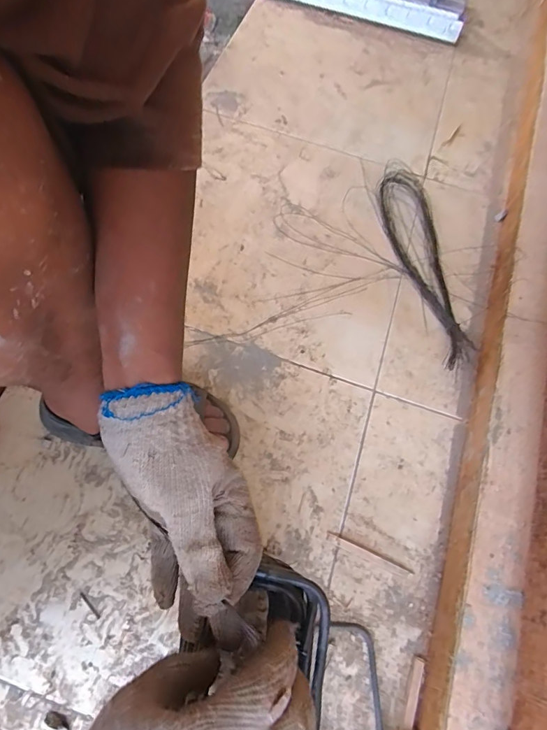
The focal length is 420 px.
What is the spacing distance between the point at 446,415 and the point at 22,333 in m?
0.583

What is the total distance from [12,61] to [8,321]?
0.372 feet

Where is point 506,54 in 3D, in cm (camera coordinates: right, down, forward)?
(52.7, -70.2, 111.9)

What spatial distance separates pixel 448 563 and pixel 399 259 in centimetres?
50.0

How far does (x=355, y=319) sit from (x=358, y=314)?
0.013 meters

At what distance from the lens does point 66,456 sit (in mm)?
528

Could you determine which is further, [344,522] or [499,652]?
[344,522]

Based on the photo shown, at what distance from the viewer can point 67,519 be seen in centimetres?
48.9

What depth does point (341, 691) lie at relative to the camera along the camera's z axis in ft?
1.482

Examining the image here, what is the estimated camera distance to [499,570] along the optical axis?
0.483 m

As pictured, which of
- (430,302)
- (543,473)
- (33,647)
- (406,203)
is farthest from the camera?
(406,203)

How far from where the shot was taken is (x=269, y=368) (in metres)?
0.640

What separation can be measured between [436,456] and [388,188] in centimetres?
51.7

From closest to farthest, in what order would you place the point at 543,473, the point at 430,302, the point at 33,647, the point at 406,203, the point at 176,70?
the point at 176,70 → the point at 33,647 → the point at 543,473 → the point at 430,302 → the point at 406,203

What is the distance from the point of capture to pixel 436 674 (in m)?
0.448

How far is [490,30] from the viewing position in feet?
3.956

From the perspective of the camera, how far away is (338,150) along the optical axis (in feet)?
3.006

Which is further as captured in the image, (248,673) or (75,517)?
(75,517)

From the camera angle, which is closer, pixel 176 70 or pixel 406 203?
pixel 176 70

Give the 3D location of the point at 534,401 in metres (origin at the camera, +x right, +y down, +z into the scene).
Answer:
(0.346, 0.055, 0.603)

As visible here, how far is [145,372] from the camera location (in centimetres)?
25.1

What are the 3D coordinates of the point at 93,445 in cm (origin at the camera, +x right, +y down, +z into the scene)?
(-24.1, 11.0, 53.2)

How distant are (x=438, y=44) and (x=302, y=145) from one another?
515mm
